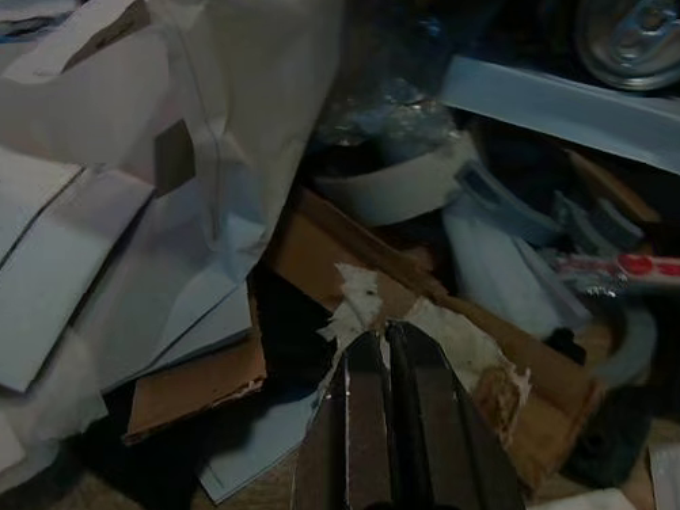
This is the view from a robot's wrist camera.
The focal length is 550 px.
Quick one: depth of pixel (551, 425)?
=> Maybe 6.7 in.
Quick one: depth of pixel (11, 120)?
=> Maybe 9.5 in.
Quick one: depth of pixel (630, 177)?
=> Maybe 8.4 in.
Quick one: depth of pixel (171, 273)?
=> Maybe 7.2 in.
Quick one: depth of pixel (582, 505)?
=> Maybe 6.2 in.
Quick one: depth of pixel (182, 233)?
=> Maybe 7.6 in.
